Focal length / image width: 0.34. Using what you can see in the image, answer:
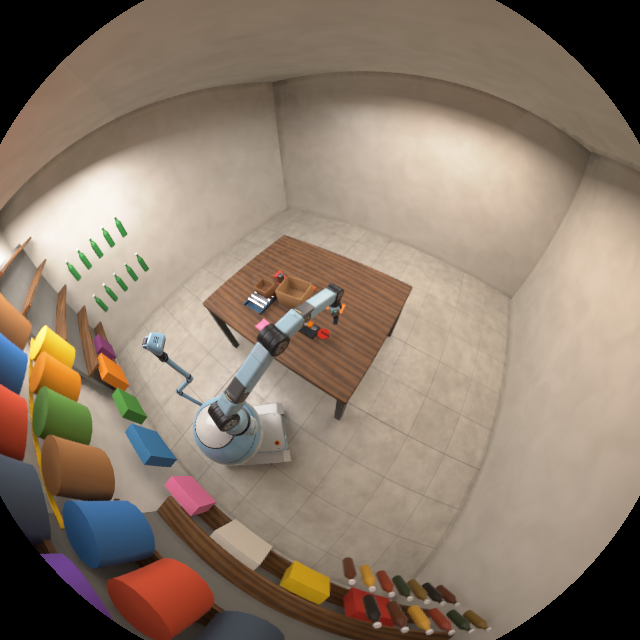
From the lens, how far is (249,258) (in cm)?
325.9

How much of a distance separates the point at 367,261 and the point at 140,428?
10.753 ft

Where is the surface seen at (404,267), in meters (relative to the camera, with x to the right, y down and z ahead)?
(1.249, -0.776, 3.029)

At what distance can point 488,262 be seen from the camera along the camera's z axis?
2577 millimetres

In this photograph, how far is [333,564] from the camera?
3.439 ft

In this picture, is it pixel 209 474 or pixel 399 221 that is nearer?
pixel 209 474

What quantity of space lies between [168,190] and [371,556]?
180.19 inches

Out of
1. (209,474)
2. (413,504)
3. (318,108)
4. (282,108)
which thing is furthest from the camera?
(282,108)

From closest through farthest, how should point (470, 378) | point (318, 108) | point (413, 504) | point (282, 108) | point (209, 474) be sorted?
point (413, 504)
point (209, 474)
point (470, 378)
point (318, 108)
point (282, 108)

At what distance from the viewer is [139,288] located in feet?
7.678

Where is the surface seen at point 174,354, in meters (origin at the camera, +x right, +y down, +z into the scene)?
(-1.814, 0.430, 2.308)

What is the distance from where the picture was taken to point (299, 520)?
4.380 ft

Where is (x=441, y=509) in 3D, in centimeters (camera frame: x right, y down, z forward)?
(112.2, 174.9, 126.9)

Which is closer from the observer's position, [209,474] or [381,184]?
[209,474]

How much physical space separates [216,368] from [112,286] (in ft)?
6.099

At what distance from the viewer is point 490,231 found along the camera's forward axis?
2.250 metres

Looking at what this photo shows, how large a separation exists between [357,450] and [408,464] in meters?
0.506

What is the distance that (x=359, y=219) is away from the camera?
354.1 cm

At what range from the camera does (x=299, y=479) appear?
61.76 inches

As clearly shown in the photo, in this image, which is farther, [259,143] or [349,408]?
[259,143]

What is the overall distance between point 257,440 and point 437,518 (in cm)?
180.8

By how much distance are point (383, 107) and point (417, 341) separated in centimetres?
307.8

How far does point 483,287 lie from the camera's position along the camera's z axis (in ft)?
9.162
